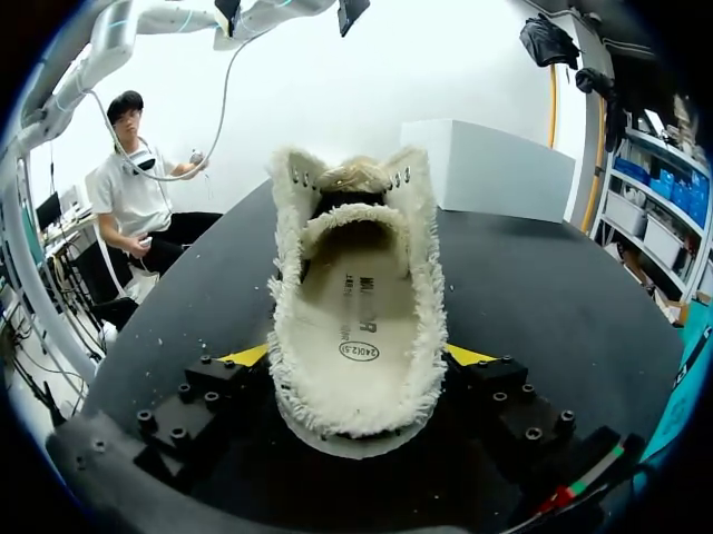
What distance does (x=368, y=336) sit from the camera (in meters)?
0.108

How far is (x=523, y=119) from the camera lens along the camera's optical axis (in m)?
1.156

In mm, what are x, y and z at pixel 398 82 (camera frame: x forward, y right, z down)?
(1104, 242, -1120)

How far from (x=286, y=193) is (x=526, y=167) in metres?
0.380

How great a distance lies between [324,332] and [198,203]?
1829 millimetres

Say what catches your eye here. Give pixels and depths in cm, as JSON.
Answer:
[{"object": "insole", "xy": [357, 313], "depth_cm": 12.3}]

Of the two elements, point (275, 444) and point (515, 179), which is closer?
point (275, 444)

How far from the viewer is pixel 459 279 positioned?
0.188 meters

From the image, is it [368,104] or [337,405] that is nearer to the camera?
[337,405]

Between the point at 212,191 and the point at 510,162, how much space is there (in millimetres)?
1735

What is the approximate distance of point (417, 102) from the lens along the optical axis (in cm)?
117.4

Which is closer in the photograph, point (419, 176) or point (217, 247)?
point (419, 176)

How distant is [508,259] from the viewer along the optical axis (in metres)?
0.216

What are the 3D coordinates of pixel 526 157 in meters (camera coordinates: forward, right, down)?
(0.277, 0.271, -0.174)

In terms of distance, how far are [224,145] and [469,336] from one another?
1689 mm

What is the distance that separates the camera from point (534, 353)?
0.115m

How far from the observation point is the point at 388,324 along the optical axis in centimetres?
11.6

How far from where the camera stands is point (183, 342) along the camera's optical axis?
121 mm
